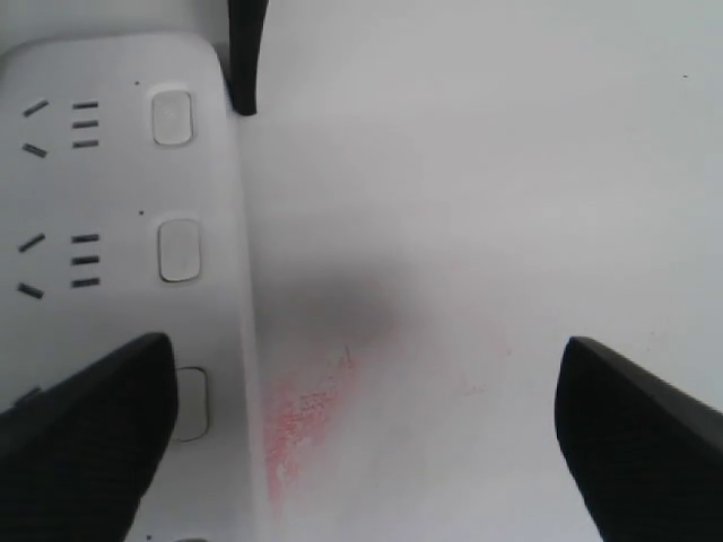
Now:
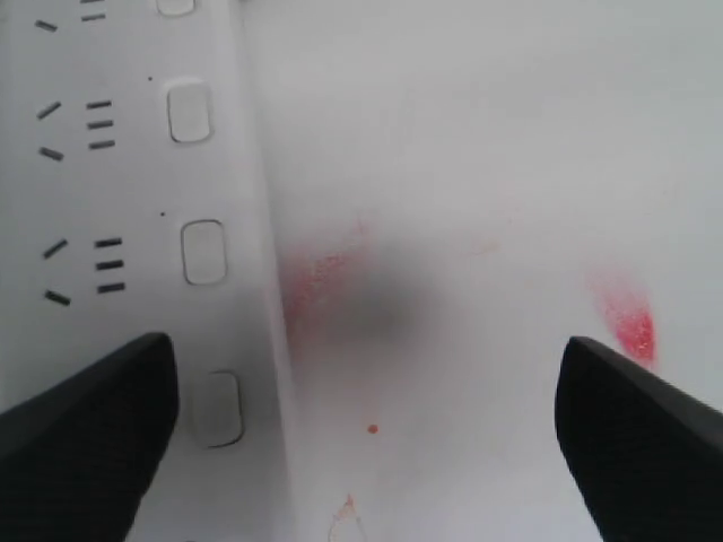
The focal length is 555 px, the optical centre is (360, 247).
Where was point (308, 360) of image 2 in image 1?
[289, 505]
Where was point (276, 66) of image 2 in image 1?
[268, 188]
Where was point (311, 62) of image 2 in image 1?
[304, 185]
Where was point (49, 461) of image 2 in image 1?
on the gripper
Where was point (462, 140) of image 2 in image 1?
[453, 270]
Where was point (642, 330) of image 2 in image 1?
hidden
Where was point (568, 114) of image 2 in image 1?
[557, 248]
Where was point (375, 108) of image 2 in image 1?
[366, 235]
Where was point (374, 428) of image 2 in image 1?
out of view
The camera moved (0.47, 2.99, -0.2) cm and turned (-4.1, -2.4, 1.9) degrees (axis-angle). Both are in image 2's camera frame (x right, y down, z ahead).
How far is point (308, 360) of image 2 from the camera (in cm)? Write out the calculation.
In image 1: (289, 505)
Lens distortion: small
Corrected for the turn = (289, 505) rotated by (4.1, 2.4, -1.9) degrees = (322, 459)
Disparity in y = 459 - 360 = 99 px
Pixels from centre = 459 - 247 = 212 px
Depth = (focal length * move down - pixels from centre * move ahead) / disparity = (555 * 2.99 - 212 * (-0.2)) / 99 = (1659.45 - (-42.4)) / 99 = 1701.85 / 99 = 17.2 cm
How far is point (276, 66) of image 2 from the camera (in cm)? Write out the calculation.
In image 1: (268, 188)
Lens distortion: small
Corrected for the turn = (268, 188) rotated by (4.1, 2.4, -1.9) degrees = (288, 151)
Disparity in y = 151 - 66 = 85 px
Pixels from centre = 151 - 247 = -96 px
Depth = (focal length * move down - pixels from centre * move ahead) / disparity = (555 * 2.99 - (-96) * (-0.2)) / 85 = (1659.45 - 19.2) / 85 = 1640.25 / 85 = 19.3 cm
